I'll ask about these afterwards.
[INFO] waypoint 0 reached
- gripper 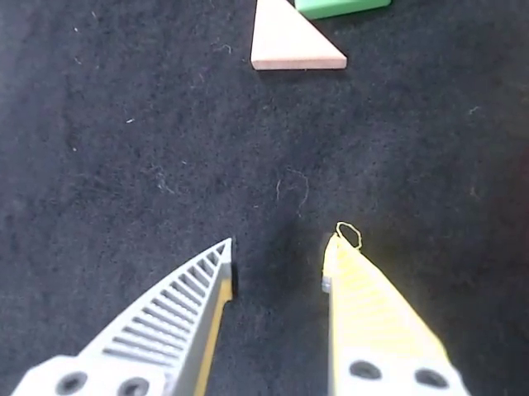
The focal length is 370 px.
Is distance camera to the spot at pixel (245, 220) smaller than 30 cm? yes
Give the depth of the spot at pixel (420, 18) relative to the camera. ~13.7 cm
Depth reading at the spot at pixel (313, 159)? ~13.7 cm
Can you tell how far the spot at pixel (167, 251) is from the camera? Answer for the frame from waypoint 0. ~14.2 cm
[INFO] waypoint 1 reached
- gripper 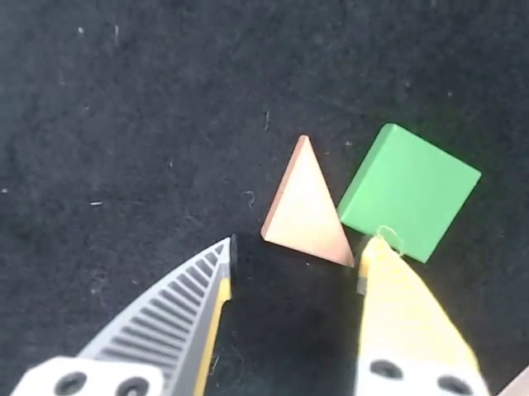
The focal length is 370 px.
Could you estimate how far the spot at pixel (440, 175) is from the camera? ~12.3 cm
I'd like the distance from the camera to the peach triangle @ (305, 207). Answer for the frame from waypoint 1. ~12.4 cm
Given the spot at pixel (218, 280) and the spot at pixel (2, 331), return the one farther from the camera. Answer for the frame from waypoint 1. the spot at pixel (2, 331)
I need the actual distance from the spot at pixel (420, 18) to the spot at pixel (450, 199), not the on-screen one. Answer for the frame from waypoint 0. ~6.7 cm
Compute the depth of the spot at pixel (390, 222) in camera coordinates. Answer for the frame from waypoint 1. ~12.5 cm
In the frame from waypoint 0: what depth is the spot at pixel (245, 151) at ~14.1 cm
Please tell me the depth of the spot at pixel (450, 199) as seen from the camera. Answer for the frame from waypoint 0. ~12.7 cm
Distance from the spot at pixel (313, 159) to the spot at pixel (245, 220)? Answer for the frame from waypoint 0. ~3.4 cm
